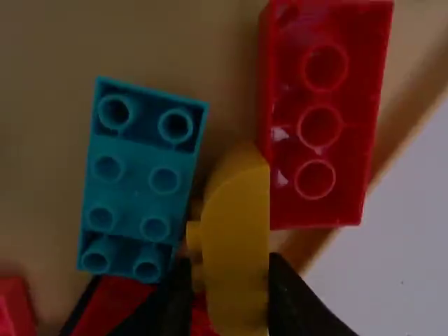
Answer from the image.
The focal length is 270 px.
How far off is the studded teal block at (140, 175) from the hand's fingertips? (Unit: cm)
4.5
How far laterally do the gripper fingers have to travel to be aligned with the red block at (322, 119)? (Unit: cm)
right: 2.7
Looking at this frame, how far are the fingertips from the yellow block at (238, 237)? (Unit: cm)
2.3
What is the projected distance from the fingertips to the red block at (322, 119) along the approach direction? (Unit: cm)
0.9
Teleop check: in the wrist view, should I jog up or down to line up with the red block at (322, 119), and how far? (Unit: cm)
up: 5.1
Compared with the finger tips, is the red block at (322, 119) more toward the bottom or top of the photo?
top
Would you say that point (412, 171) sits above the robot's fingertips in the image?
yes
